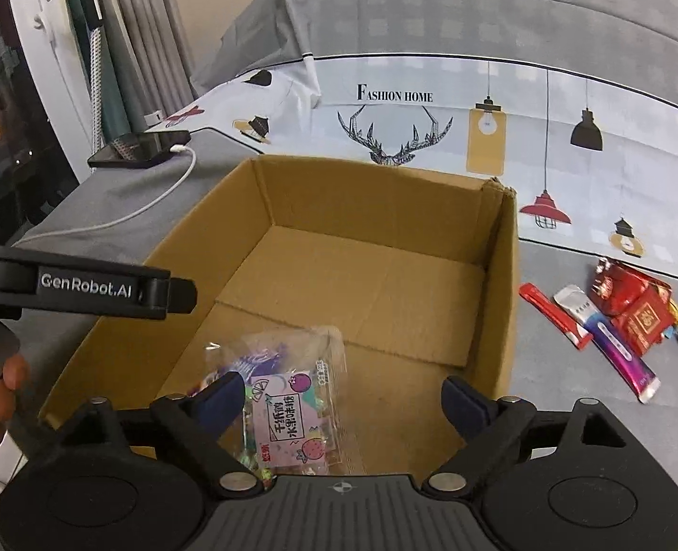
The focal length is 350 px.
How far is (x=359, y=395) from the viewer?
0.279 meters

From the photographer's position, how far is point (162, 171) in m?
0.334

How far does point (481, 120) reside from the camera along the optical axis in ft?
1.618

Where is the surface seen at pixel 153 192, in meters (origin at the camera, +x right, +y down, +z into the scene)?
(-0.187, -0.086, 0.318)

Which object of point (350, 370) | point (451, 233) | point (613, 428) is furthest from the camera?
point (451, 233)

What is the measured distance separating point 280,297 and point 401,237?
0.145m

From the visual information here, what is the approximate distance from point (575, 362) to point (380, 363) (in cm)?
20.4

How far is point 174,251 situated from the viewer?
0.994 ft

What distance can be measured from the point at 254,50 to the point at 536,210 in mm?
586

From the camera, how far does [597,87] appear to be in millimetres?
390

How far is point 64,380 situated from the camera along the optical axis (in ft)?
0.650

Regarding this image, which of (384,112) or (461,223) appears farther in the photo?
(384,112)

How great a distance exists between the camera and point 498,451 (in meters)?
0.063

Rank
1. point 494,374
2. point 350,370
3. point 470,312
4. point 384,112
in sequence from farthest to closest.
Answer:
point 384,112 → point 470,312 → point 350,370 → point 494,374

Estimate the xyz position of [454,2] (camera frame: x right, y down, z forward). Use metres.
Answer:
(0.180, -0.442, 0.423)

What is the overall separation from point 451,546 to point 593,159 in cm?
58.6

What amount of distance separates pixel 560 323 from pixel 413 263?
0.580 ft

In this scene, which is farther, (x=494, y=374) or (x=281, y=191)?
(x=281, y=191)

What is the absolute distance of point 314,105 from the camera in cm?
56.3

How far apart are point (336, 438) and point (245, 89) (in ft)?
1.675

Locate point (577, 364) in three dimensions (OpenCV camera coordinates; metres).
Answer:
(0.240, 0.087, 0.291)

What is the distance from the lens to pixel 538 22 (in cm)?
38.4

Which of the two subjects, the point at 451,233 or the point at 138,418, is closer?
the point at 138,418
